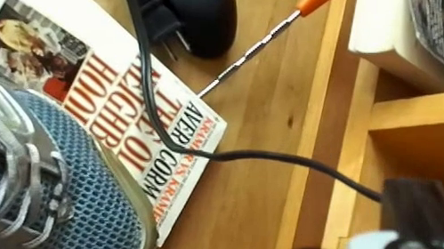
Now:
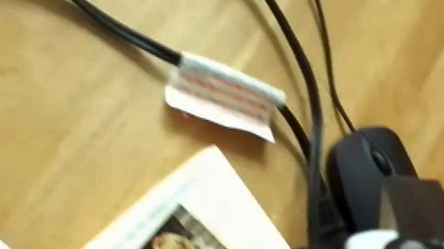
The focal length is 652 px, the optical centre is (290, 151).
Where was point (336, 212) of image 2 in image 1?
out of view
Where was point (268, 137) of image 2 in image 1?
out of view
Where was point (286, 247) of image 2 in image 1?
[114, 23]
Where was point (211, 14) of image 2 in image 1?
out of view
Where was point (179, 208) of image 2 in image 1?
out of view
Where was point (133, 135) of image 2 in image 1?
out of view
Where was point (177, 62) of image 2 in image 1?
out of view
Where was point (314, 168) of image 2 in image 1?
out of view
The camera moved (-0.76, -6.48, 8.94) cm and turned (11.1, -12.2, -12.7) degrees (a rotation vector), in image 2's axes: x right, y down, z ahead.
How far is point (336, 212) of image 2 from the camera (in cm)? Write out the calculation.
Match in image 1: out of view, so can't triangulate
Depth ~ 38.5 cm
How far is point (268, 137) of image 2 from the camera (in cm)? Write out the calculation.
Match in image 1: out of view, so can't triangulate
Depth ~ 36.7 cm
